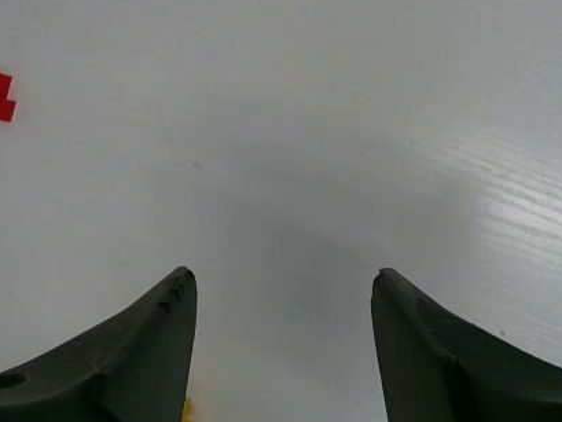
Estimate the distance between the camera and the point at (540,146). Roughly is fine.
28 cm.
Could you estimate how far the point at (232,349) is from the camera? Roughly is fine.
33 cm.
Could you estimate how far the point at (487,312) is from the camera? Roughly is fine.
29 cm.
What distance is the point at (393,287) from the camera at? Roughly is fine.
13 cm.
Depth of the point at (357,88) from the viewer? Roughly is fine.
31 cm.
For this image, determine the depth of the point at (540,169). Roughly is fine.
28 cm.
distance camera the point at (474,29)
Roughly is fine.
29 cm.
